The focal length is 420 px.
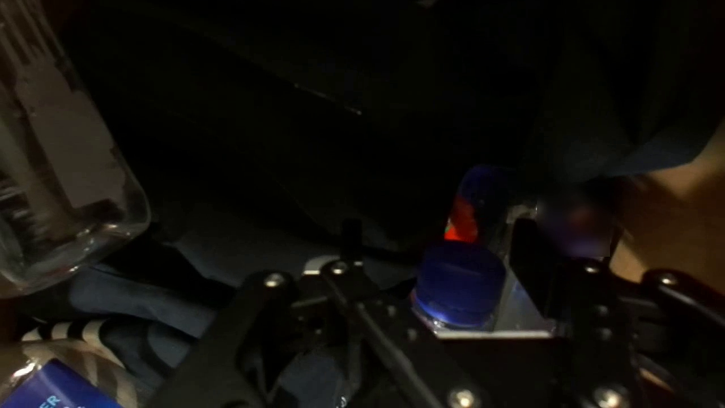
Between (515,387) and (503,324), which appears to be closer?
(515,387)

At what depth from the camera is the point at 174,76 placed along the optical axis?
0.16 meters

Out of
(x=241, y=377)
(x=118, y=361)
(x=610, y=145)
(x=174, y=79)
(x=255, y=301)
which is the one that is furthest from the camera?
(x=118, y=361)

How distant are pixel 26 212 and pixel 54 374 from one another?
0.238 ft

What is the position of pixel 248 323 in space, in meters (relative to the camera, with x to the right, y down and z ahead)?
(-0.027, 0.028, 0.098)

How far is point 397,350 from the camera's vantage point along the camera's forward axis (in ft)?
0.28

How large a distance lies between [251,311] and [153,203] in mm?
106

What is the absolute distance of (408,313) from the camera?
96 millimetres

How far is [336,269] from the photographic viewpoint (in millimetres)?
122

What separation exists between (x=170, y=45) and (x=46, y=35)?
0.145ft

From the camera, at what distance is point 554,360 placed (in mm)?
90

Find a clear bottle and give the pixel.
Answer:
(68, 148)

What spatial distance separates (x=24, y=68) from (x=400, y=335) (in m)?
0.16

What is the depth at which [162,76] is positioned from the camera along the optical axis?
0.17m

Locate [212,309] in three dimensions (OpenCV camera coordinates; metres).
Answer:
(-0.068, 0.047, 0.185)

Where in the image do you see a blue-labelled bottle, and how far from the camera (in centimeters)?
(57,385), 16.8 centimeters

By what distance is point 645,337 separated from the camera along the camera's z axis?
0.12 metres

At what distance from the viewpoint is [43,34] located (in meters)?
0.15

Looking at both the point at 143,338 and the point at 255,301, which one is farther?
the point at 143,338
